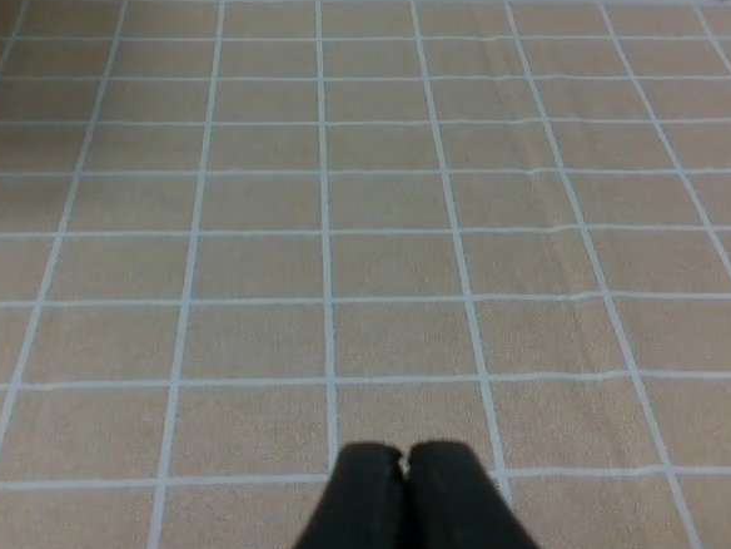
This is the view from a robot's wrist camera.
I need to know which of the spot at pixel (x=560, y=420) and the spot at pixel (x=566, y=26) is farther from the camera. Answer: the spot at pixel (x=566, y=26)
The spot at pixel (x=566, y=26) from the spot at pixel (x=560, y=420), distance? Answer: 27.5 centimetres
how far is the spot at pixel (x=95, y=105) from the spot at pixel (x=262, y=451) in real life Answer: 21.3 centimetres
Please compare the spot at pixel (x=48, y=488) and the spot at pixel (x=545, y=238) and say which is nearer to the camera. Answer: the spot at pixel (x=48, y=488)
